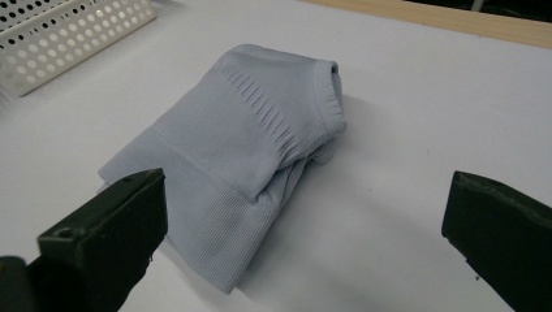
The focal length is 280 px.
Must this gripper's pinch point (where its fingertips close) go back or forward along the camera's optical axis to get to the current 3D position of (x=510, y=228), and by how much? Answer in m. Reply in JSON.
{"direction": "back", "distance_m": 0.045}

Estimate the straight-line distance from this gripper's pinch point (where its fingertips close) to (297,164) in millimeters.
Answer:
99

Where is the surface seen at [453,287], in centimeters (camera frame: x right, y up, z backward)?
(10.6, -7.9, -16.8)

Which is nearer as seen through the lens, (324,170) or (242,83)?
(242,83)

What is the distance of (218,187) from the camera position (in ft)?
0.618

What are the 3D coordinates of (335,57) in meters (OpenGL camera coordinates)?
(0.069, 0.113, -0.326)

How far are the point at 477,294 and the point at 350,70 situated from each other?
0.749ft

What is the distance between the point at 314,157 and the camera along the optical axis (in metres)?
0.235

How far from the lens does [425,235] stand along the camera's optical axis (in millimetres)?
189

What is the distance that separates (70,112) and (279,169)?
0.993 feet

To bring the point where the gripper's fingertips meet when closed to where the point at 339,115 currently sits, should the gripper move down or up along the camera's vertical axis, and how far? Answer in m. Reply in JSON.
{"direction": "up", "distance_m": 0.035}

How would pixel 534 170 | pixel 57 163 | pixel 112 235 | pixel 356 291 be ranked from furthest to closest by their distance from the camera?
1. pixel 57 163
2. pixel 534 170
3. pixel 356 291
4. pixel 112 235

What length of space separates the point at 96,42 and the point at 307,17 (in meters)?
0.316

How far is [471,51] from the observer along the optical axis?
0.960 ft

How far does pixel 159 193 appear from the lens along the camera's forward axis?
0.084 meters

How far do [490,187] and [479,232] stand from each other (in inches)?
0.49

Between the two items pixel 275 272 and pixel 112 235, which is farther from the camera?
pixel 275 272

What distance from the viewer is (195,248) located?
0.179 metres

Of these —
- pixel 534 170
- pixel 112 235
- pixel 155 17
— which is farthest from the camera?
pixel 155 17

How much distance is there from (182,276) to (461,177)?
188 millimetres

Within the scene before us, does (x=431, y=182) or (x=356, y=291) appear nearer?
(x=356, y=291)

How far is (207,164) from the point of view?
0.655 feet

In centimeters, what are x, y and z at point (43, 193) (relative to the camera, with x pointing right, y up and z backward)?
(-22.5, -3.6, -27.2)

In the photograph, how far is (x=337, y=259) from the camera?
19.1 centimetres

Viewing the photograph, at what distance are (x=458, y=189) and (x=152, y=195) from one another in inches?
3.44

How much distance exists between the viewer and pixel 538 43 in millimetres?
292

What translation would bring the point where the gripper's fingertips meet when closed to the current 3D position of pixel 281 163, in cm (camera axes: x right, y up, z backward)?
(-0.5, 0.2, -8.2)
